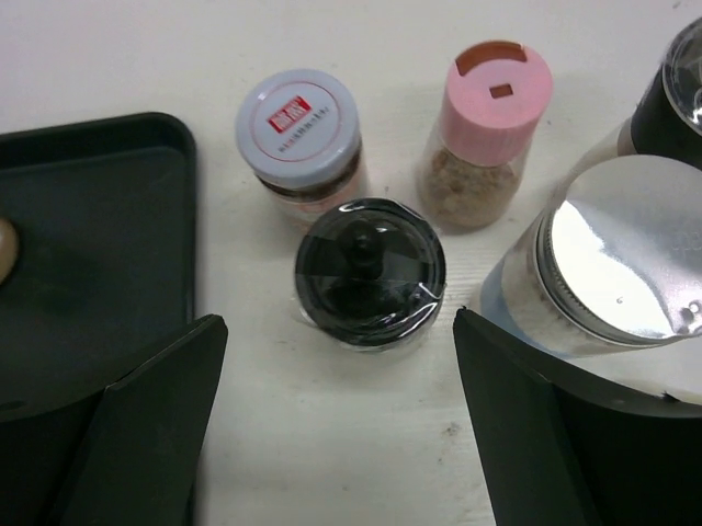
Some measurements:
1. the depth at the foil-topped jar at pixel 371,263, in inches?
5.8 inches
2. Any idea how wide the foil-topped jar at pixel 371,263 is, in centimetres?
6.0 centimetres
